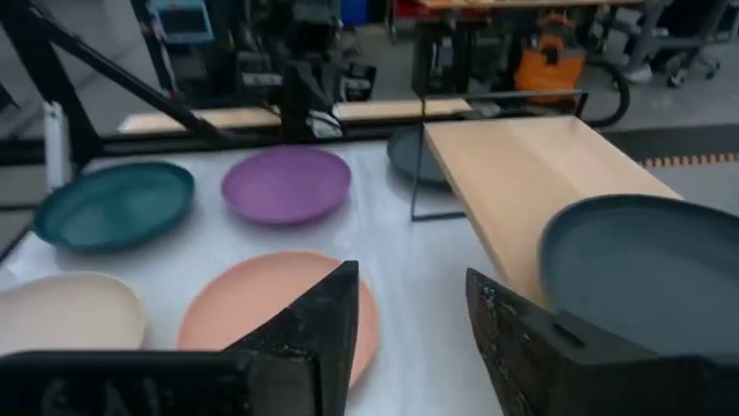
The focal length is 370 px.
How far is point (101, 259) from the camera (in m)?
0.46
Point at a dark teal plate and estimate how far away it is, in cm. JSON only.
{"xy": [127, 201], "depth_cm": 53.5}
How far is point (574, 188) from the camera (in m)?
0.33
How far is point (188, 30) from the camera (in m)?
2.24
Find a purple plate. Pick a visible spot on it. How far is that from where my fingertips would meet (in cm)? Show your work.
Where the fingertips would meet: pixel (407, 273), depth ~ 10.9 cm
Purple plate: pixel (285, 186), depth ~ 57.5 cm
Ahead = object depth - fingertip depth = 57.5 - 10.9 = 46.6 cm
Right of the fingertips ~ -14.1 cm
Down from the fingertips ~ -5.4 cm
Distance = sqrt(ahead**2 + right**2 + down**2) = sqrt(46.6**2 + (-14.1)**2 + (-5.4)**2) = 49.0 cm
